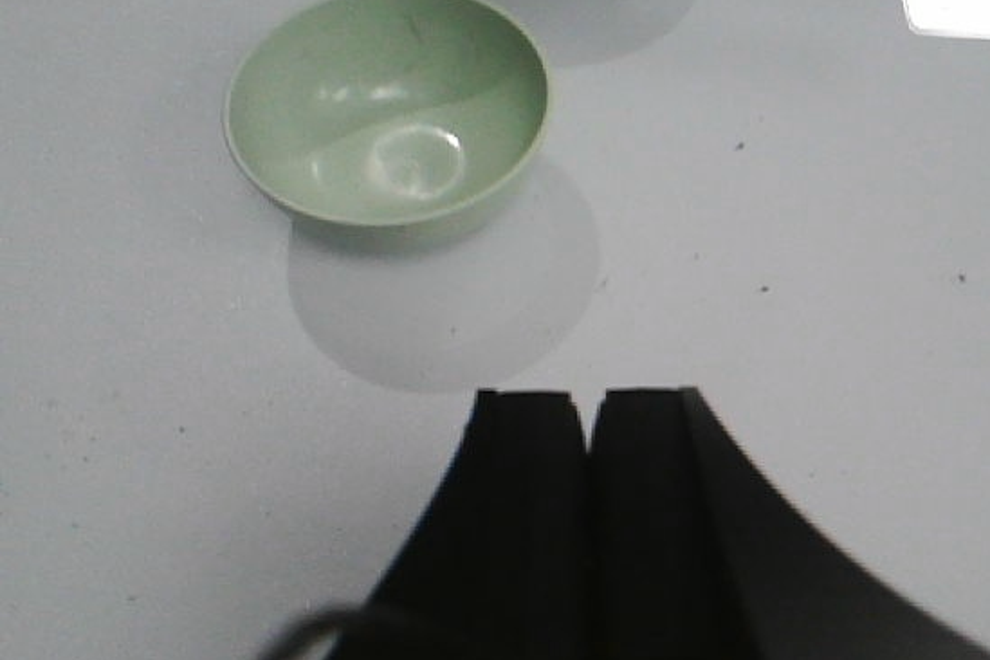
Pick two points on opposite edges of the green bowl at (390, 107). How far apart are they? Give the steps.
Real size ≈ 13.5 cm
Opposite edges: (226, 106), (547, 106)
Apparent size = 547 - 226 = 321 px
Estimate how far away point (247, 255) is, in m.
0.393
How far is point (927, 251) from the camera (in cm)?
40.0
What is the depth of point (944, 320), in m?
0.381
